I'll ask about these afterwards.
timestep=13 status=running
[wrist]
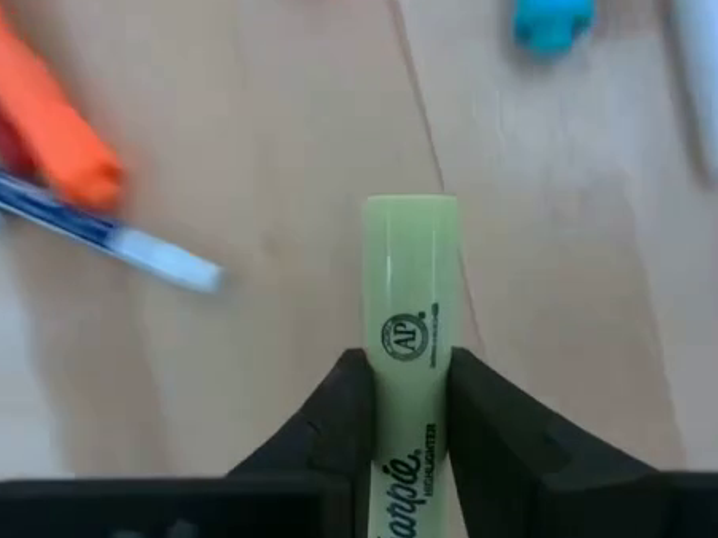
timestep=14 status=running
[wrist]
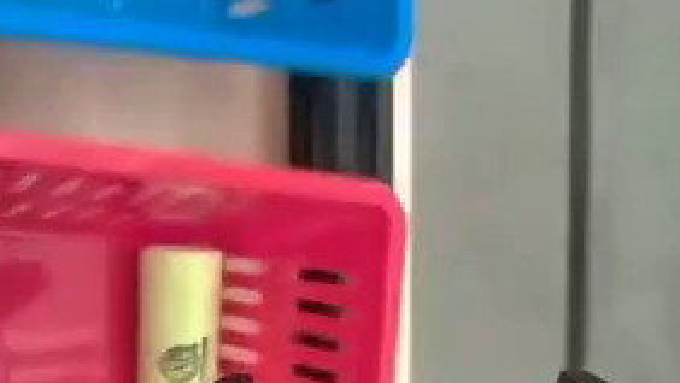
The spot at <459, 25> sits 139.6 cm from the camera.
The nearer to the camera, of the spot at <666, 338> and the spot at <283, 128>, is the spot at <283, 128>.
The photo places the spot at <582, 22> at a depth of 163.4 cm.
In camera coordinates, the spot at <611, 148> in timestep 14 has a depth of 169.4 cm.
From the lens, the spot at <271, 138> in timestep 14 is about 20.2 cm away.
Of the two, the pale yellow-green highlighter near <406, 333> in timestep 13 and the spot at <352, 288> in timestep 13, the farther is the spot at <352, 288> in timestep 13.
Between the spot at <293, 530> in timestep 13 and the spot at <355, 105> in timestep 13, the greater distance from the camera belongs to the spot at <355, 105> in timestep 13.
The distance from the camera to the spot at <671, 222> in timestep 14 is 185.4 cm.
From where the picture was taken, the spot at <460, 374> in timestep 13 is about 9.0 cm away.
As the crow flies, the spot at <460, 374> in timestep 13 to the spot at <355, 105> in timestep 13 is 8.1 cm.
